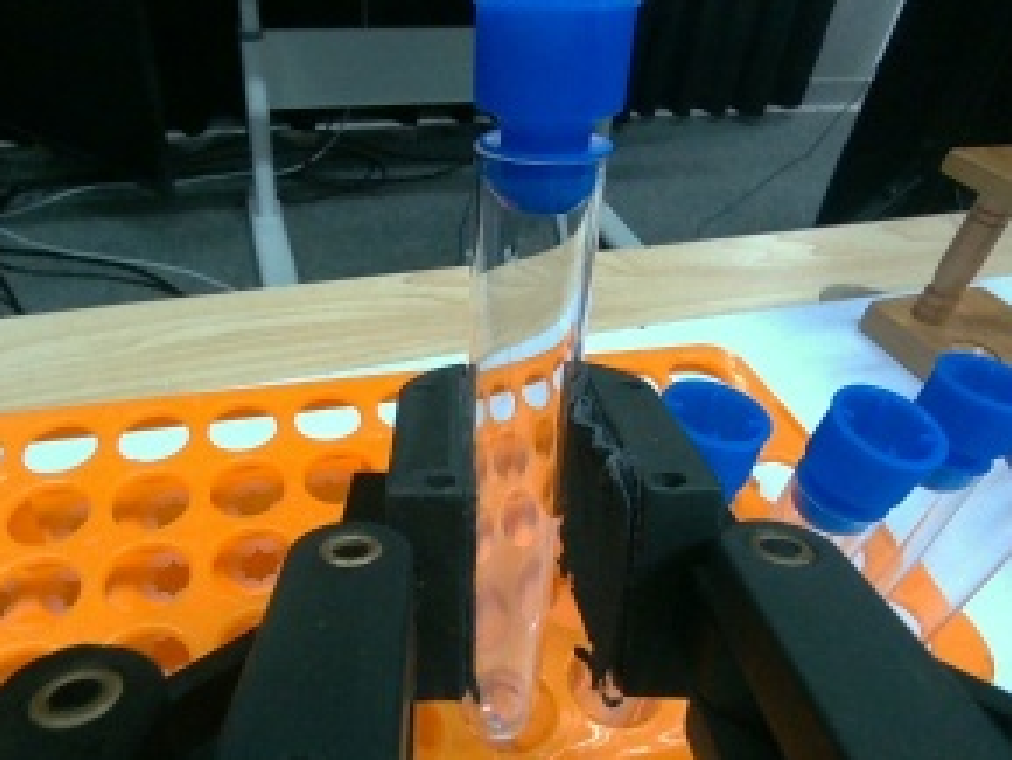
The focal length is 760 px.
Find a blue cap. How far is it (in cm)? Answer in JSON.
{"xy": [877, 443], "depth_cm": 11.1}
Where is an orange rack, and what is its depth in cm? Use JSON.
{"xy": [85, 523], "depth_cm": 17.4}
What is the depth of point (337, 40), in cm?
148.0
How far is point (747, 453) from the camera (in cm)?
10.6
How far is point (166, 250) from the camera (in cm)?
156.0
